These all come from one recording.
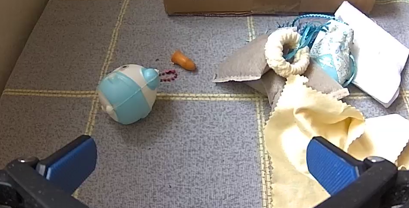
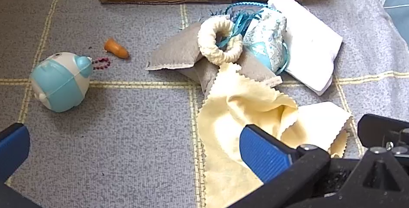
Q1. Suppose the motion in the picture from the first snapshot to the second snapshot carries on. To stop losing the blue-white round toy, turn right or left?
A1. Left.

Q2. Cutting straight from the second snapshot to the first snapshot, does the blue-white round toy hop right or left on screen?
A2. Right.

